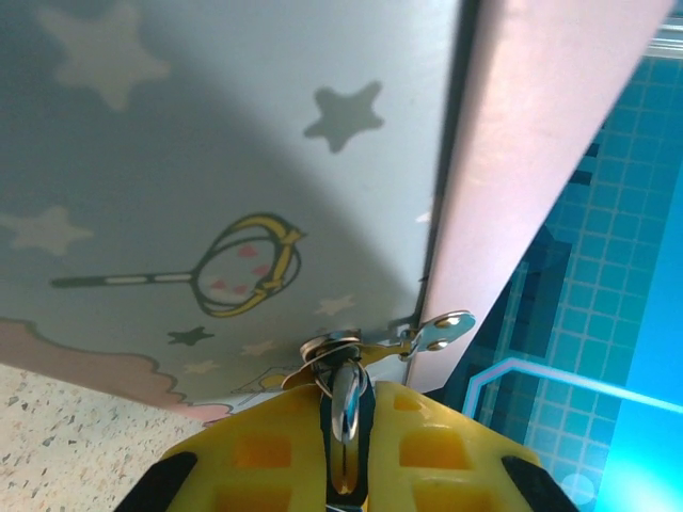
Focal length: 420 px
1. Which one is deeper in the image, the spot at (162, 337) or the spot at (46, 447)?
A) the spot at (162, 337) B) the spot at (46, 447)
B)
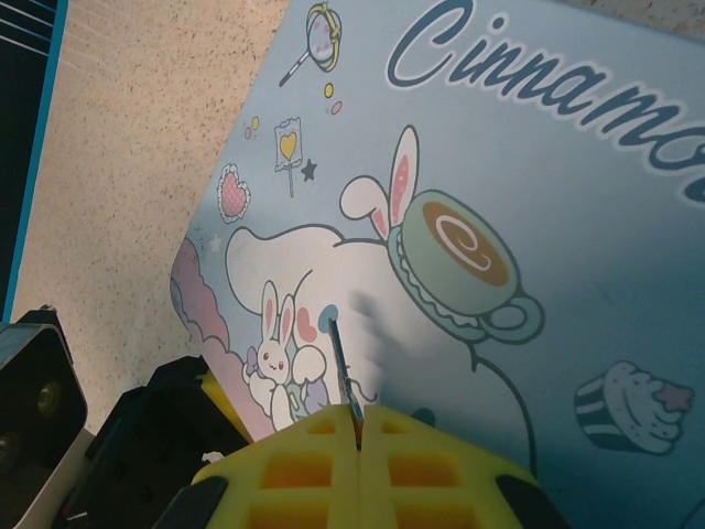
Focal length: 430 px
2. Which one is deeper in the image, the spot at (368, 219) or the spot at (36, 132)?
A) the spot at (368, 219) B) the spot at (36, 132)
B)
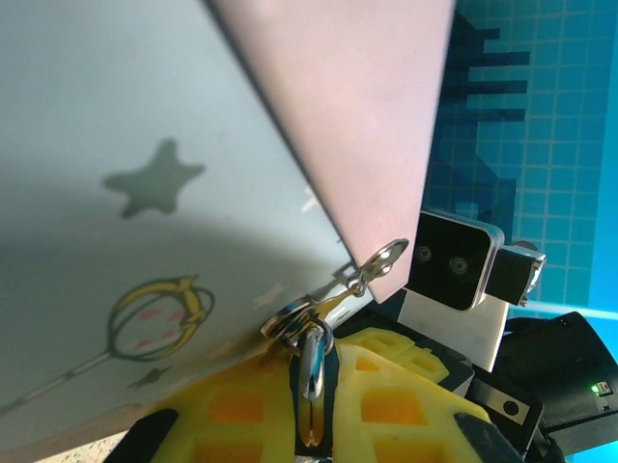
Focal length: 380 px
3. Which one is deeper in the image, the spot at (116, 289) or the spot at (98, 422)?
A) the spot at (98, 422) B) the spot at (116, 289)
A)
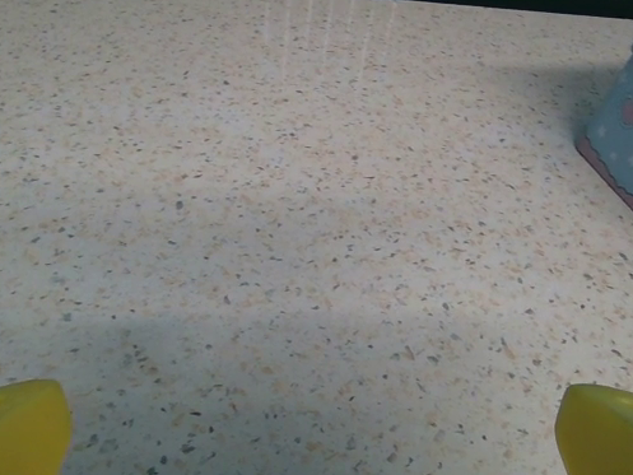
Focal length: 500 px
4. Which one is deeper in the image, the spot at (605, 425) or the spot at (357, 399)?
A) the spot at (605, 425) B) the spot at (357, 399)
B)
